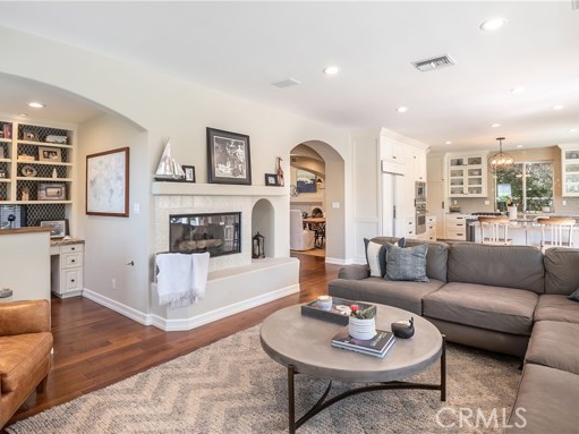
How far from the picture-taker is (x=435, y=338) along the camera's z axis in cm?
206

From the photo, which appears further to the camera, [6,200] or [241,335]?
[6,200]

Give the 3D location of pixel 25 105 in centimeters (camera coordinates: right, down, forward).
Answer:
(-327, -138, 431)

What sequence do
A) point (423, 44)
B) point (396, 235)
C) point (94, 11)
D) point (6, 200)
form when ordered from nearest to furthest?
point (94, 11)
point (423, 44)
point (6, 200)
point (396, 235)

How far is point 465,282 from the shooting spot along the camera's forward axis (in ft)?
11.1

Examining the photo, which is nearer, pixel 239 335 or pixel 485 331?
pixel 485 331

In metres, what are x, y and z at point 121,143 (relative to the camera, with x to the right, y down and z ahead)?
(-1.98, -0.87, 4.09)

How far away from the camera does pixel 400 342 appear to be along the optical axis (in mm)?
2013

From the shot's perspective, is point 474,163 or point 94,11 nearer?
point 94,11

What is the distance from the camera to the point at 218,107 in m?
4.30

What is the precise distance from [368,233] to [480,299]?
406 centimetres

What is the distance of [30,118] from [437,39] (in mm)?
5237

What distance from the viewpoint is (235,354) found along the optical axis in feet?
9.57

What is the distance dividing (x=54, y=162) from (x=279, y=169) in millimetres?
3224

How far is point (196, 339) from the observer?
10.8 feet

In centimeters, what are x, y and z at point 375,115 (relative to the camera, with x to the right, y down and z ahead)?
(140, -165, 551)

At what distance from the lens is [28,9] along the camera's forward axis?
2497 mm

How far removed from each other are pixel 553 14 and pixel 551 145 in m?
7.65

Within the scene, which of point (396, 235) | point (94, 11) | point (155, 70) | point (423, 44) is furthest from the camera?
point (396, 235)

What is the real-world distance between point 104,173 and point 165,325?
216 centimetres

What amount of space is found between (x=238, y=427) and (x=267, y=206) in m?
3.59

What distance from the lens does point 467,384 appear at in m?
2.34

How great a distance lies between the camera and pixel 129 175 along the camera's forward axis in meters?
3.92
